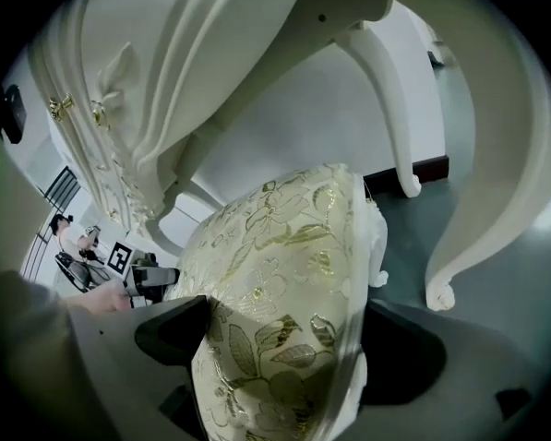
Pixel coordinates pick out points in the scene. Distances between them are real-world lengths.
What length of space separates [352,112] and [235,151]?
1.515ft

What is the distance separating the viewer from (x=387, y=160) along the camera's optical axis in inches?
16.51

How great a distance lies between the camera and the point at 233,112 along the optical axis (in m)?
0.352

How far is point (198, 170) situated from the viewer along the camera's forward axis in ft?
2.259

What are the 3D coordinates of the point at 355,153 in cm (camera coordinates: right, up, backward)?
(29.1, 24.9, -44.6)

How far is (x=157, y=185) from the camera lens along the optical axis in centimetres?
20.1

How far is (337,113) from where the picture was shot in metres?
0.356

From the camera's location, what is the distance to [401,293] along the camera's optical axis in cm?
29.6

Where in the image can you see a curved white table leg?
(389, 111)

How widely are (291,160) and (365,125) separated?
0.296 m

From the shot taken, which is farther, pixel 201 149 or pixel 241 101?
pixel 201 149

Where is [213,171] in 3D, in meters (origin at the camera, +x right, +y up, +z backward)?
(-0.321, 0.259, -0.679)

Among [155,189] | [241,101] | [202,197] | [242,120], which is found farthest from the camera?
[202,197]

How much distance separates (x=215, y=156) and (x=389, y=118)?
0.660 m

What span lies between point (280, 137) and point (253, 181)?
0.267 metres

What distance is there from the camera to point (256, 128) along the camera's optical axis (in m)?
0.464

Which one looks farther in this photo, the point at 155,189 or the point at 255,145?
the point at 255,145

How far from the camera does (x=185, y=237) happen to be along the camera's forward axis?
140.5cm
